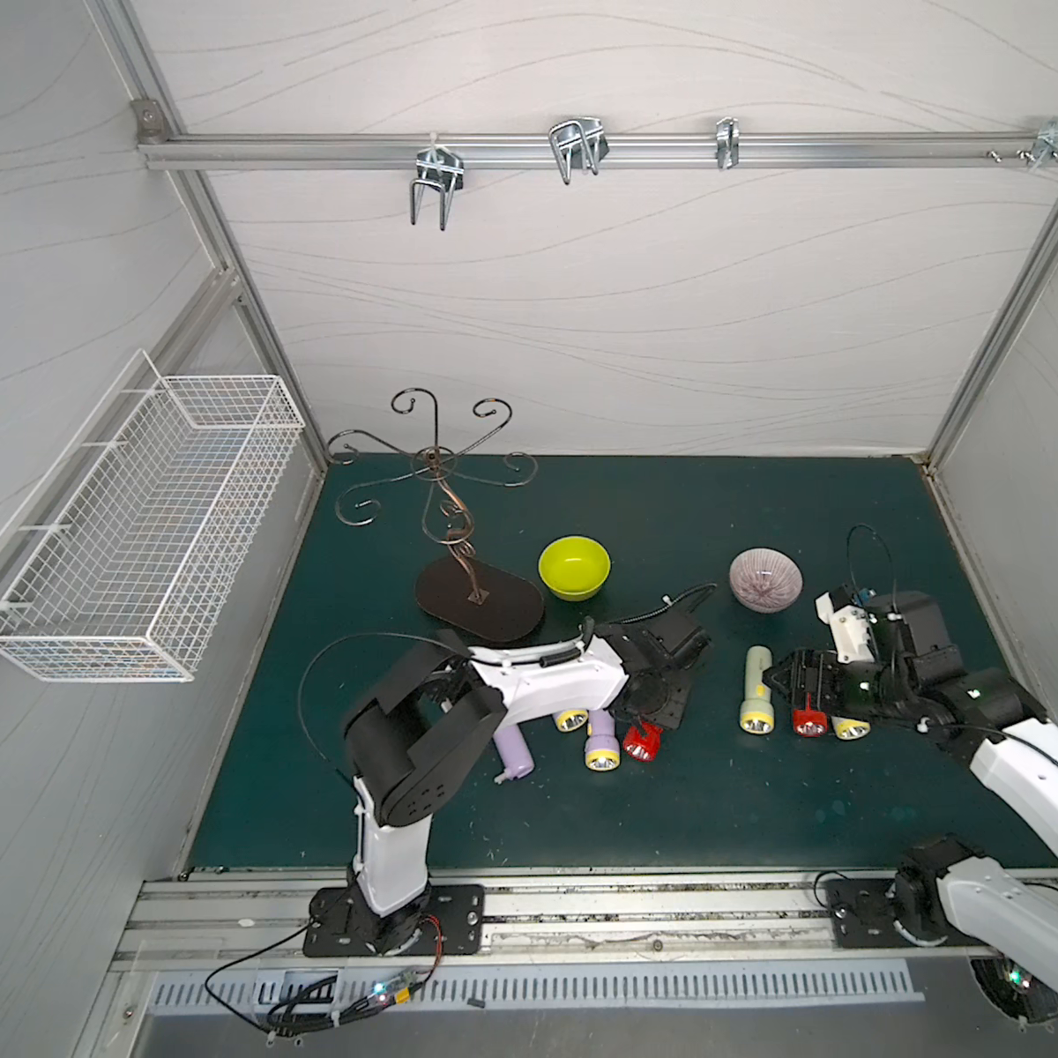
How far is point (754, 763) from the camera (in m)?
0.868
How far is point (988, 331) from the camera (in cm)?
106.5
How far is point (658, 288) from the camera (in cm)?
101.3
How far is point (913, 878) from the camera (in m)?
0.669
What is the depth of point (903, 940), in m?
0.736
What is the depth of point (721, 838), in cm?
81.0
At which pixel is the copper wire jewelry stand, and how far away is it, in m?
(447, 590), 1.019 m
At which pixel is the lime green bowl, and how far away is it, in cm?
(575, 568), 105.2 cm
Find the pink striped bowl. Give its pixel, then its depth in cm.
(766, 581), 104.6 cm
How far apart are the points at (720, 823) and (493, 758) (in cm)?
30.9
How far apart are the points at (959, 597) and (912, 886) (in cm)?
54.1
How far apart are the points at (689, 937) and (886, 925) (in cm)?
22.9
